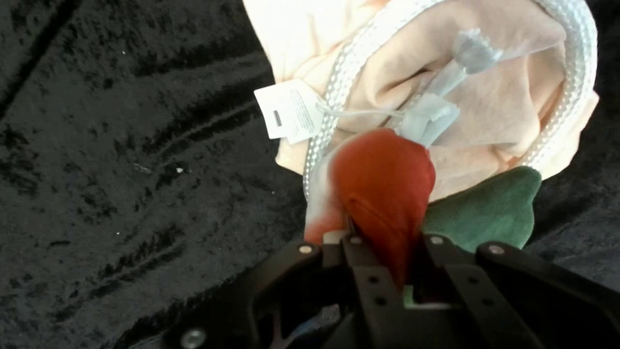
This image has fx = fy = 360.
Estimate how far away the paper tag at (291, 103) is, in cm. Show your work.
Physical size: about 3.7 cm
Edge pixels: (284, 82), (304, 140)
Size in pixels = sqrt((304 - 284)^2 + (140 - 82)^2) = 61 px
Distance from the camera = focal length * physical size / size in pixels = 360 * 3.7 / 61 = 21.8 cm
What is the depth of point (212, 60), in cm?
25.7
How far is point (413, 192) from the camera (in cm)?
13.7
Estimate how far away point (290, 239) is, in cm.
29.6
